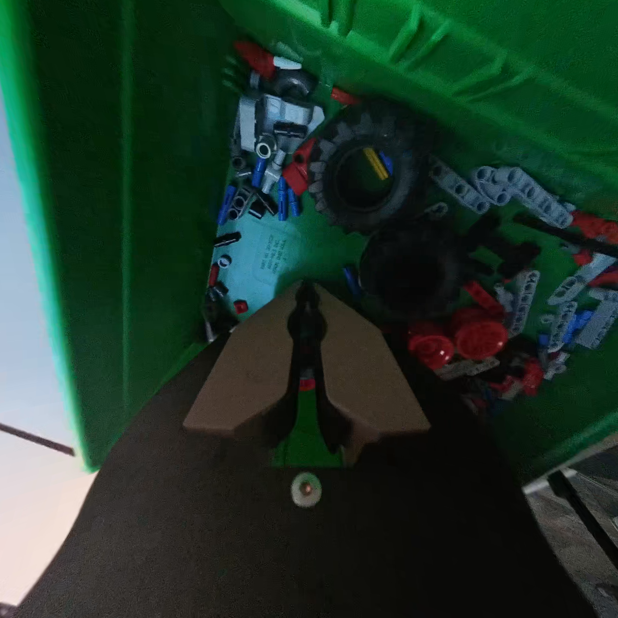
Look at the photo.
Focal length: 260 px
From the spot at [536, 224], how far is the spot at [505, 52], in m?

0.118 metres

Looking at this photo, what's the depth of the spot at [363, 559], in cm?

4.2 centimetres

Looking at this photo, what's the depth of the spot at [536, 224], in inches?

5.7 inches

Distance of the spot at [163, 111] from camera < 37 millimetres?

no

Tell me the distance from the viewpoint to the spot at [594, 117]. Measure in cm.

7.0 centimetres

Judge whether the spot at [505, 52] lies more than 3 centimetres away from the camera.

yes

